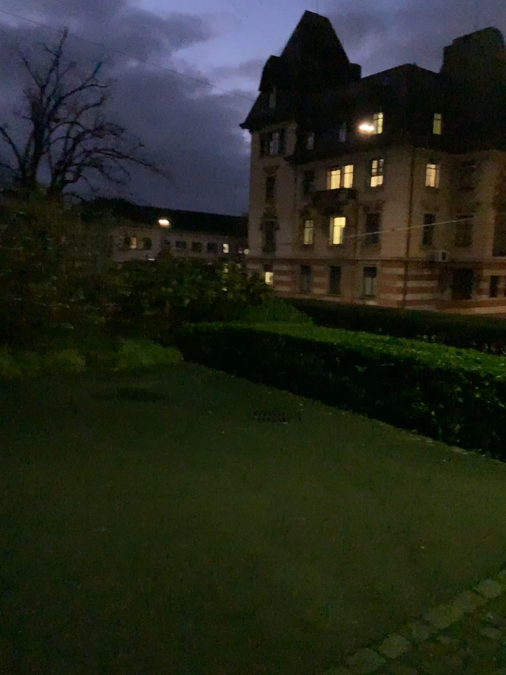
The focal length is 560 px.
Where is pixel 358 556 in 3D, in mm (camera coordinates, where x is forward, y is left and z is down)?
(3111, -589, 1251)

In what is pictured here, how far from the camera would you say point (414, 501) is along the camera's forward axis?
391cm

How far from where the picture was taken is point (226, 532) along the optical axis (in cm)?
333

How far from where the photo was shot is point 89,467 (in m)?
4.30

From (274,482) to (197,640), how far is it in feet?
6.16

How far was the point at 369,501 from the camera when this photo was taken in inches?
153

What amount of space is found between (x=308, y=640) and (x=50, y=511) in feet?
6.12

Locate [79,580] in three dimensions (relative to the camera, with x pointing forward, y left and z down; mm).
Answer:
(2764, 850, 1228)

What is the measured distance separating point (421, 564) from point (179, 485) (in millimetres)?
1749

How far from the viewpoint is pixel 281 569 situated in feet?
9.65

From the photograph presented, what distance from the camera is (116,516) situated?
346 centimetres

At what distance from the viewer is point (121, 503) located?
3658mm

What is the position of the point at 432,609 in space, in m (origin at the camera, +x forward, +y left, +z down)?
(2.64, -0.85, 1.31)

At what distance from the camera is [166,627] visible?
2.43m

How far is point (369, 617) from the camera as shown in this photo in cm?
256
